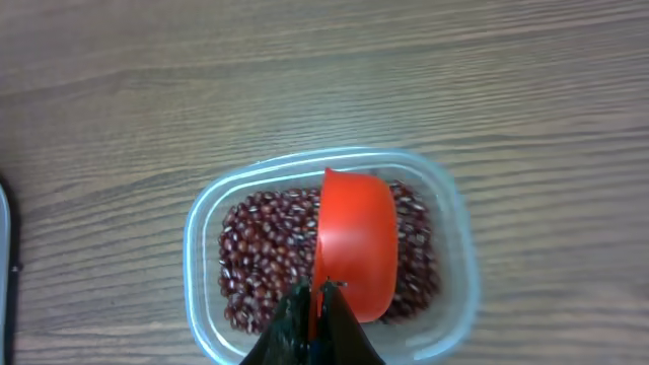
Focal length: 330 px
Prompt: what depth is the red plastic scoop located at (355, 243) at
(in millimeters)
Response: 117 mm

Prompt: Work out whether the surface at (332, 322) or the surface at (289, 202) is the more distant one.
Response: the surface at (289, 202)

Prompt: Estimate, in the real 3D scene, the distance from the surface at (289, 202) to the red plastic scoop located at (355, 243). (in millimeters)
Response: 105 mm

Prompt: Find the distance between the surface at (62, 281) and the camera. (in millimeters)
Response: 266 mm

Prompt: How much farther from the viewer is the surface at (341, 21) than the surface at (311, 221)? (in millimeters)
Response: 64 mm

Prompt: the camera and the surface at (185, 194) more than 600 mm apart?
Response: no

